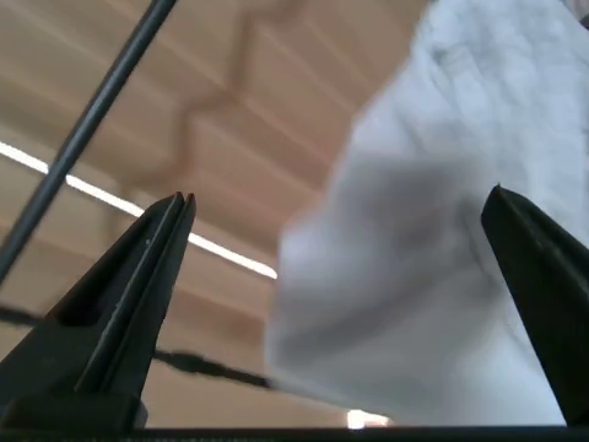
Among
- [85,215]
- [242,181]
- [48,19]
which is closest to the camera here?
[48,19]

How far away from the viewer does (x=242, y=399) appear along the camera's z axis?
1.006m

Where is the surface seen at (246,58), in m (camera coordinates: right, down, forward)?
(-0.088, -0.300, 0.745)

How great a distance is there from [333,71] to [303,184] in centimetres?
24.4

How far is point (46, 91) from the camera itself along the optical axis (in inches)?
24.78

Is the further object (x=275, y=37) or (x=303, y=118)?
(x=303, y=118)

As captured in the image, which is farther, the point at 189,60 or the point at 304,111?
the point at 304,111

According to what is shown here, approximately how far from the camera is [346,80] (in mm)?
873

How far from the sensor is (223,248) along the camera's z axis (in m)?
0.810

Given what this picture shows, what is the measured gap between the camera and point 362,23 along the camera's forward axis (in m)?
0.852

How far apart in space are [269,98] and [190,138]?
0.604 feet

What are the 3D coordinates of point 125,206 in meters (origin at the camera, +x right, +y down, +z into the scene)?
(-0.283, -0.025, 0.689)

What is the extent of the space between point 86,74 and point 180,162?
0.682 feet

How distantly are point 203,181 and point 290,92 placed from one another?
0.248 meters

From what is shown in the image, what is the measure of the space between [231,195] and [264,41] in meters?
0.304

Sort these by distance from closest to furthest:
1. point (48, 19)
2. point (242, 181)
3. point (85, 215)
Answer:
1. point (48, 19)
2. point (85, 215)
3. point (242, 181)

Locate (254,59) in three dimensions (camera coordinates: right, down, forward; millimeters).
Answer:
(-73, -300, 750)

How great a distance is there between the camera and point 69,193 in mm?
645

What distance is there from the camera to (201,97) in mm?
726

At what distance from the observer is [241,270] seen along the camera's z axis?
849 mm

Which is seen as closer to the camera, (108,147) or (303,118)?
(108,147)

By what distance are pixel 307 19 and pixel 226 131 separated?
28.9cm

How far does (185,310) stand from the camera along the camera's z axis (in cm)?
86.3
